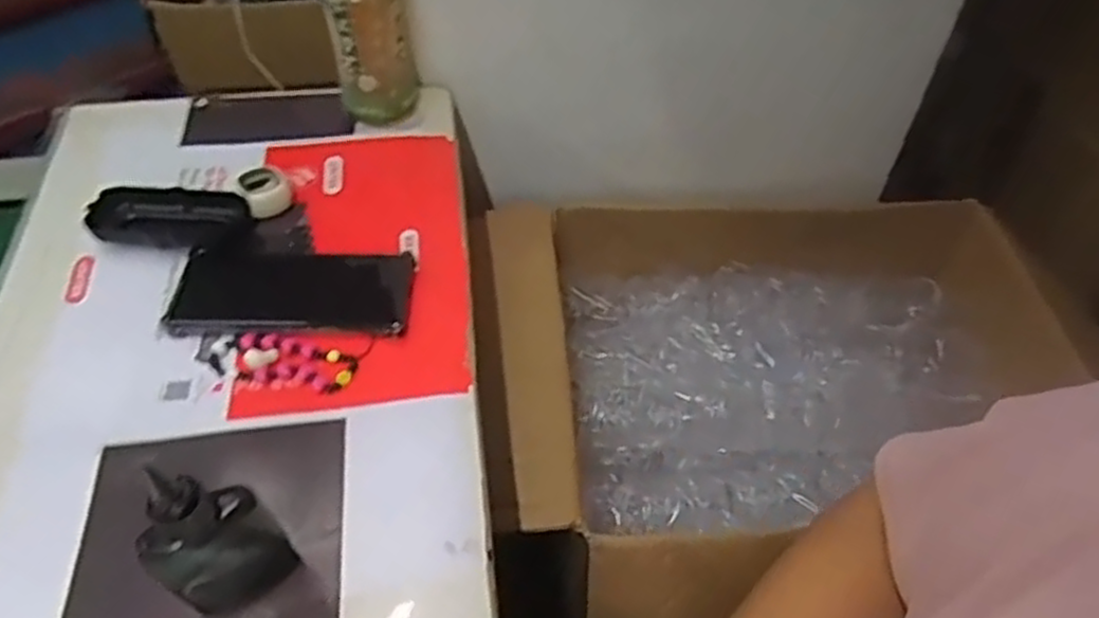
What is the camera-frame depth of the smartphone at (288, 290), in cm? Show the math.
Edge pixels: (173, 296), (411, 296)
Physical size parallel to the image plane ~ 17.5 cm
Apparent size = 411 - 173 = 238 px
Focal length ~ 760 px
Depth = focal length * physical size / apparent size = 760 * 17.5 / 238 = 55.9 cm
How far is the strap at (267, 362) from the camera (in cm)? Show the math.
Edge pixels: (197, 351), (357, 370)
Physical size parallel to the image plane ~ 11.1 cm
Apparent size = sqrt((357 - 197)**2 + (370 - 351)**2) = 161 px
Depth = focal length * physical size / apparent size = 760 * 11.1 / 161 = 52.4 cm
